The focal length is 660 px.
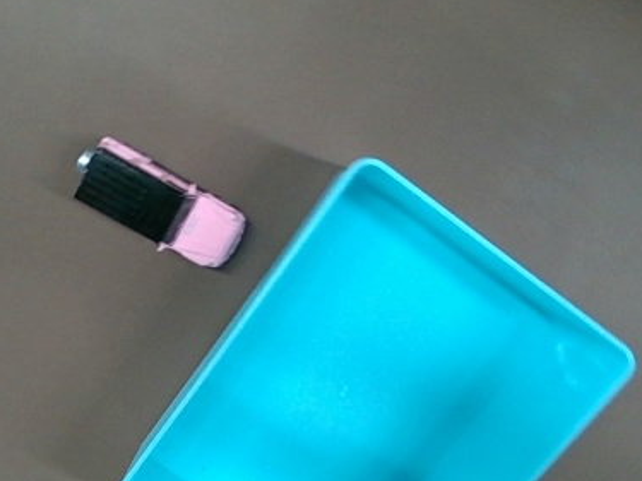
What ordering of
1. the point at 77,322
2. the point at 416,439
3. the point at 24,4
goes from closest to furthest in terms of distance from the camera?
the point at 24,4 < the point at 77,322 < the point at 416,439

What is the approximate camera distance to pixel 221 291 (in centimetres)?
52.9

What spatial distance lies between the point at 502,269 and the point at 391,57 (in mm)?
178

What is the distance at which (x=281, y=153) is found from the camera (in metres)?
0.518

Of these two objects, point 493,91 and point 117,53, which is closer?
point 117,53

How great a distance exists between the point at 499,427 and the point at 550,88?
0.261m

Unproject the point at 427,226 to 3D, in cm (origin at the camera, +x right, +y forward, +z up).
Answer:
(8.0, 52.2, 0.9)

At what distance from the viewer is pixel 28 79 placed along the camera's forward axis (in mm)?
489

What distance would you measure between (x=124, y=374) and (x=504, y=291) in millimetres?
316

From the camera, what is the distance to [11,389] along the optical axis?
522 mm

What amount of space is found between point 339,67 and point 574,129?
0.187 metres

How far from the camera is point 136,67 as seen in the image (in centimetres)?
49.7

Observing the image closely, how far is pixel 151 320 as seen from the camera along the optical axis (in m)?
0.526

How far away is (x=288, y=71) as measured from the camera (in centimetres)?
50.9

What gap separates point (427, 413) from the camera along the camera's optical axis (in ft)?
1.814

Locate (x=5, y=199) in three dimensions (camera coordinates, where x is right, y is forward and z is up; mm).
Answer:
(-247, 500, 33)

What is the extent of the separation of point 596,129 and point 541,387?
0.664 ft

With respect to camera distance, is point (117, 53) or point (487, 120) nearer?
point (117, 53)

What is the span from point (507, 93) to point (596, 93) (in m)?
0.068

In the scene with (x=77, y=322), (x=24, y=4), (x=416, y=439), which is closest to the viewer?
(x=24, y=4)

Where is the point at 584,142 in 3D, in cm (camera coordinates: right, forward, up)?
(20.1, 54.1, 7.4)

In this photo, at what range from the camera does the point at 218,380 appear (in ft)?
1.753
